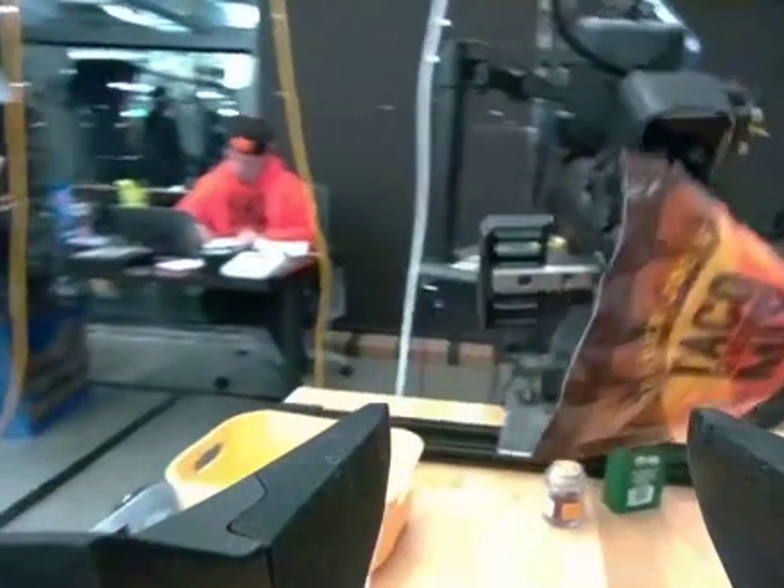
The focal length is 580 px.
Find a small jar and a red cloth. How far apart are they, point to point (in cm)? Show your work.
Small jar: at (567, 473), depth ≈ 60.1 cm
Red cloth: at (263, 205), depth ≈ 297.4 cm
Difference in the image plane ≈ 141.5 cm
Depth difference = 297.4 − 60.1 = 237.3 cm
Distance = √(difference in the image plane² + depth difference²) = √(141.5² + 237.3²) = 276.3 cm
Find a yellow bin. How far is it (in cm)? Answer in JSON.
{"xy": [259, 434], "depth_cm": 62.1}
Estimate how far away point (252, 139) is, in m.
2.924
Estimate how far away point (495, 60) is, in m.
1.231
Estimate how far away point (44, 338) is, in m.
2.681
